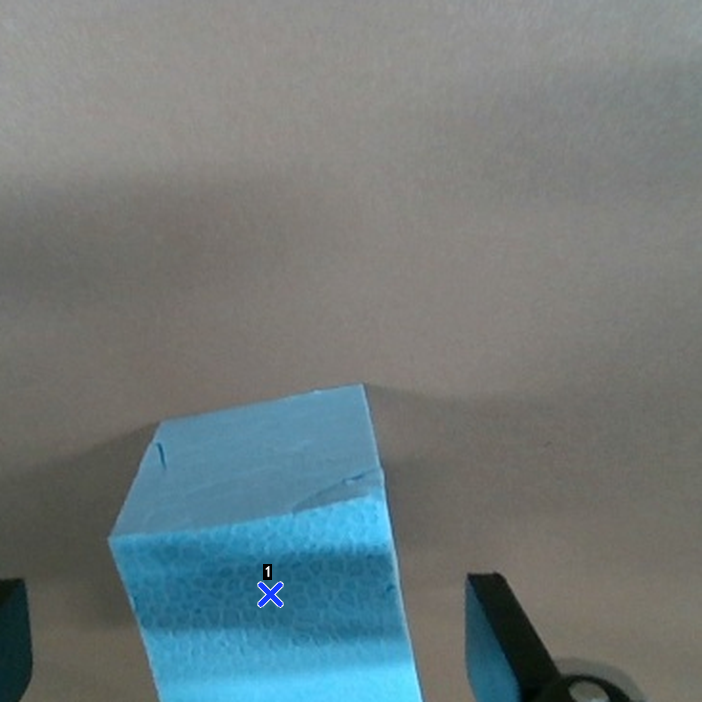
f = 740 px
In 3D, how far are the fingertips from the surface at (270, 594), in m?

0.011 metres

